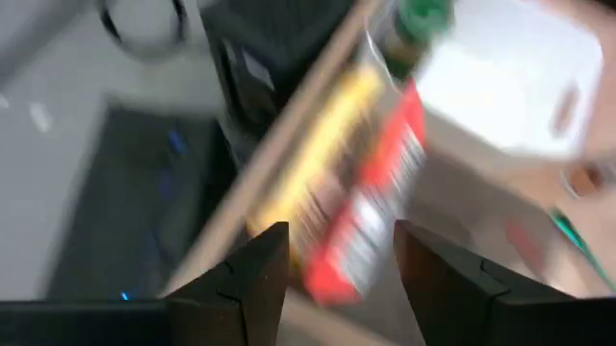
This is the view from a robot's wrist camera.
How far into the scene is the packet located at column 371, row 192, counting from the camera in meters? A rough figure will do. Tell me briefly.
The depth is 0.16 m.
I want to know how far the packet located at column 371, row 192 is from the point at column 42, row 146. (in meters) A rough figure will do. Tell me briefly.
Best guess: 1.32 m.
Could you estimate how far the point at column 393, row 255 is from the camera in meters? A rough figure will do. Tell me briefly.
About 0.28 m from the camera.
